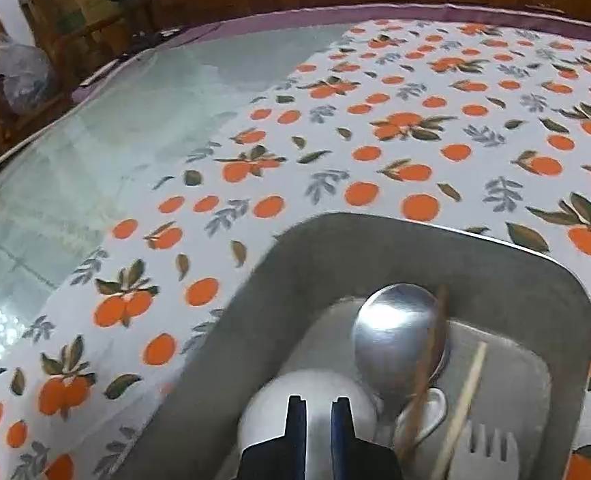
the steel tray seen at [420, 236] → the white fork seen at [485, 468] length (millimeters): 90
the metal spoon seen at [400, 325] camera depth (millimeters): 163
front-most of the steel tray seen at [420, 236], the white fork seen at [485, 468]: white fork
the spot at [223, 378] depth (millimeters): 152
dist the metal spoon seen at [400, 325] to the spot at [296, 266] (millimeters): 50
